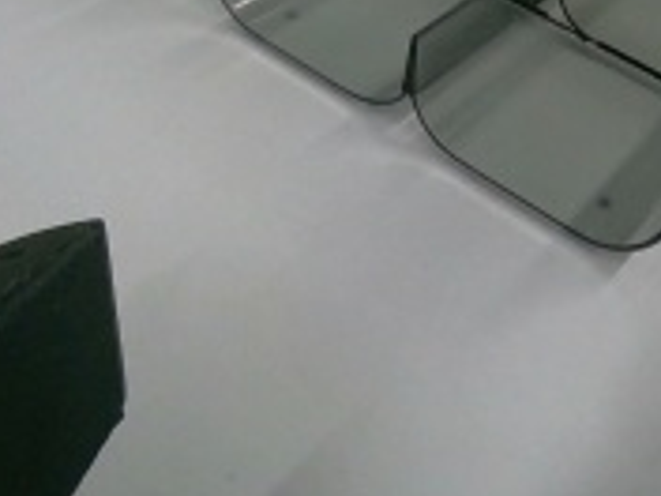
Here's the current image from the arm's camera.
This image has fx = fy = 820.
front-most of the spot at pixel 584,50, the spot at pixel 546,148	the spot at pixel 584,50
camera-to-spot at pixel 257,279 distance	16 cm
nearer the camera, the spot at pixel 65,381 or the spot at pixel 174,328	the spot at pixel 65,381
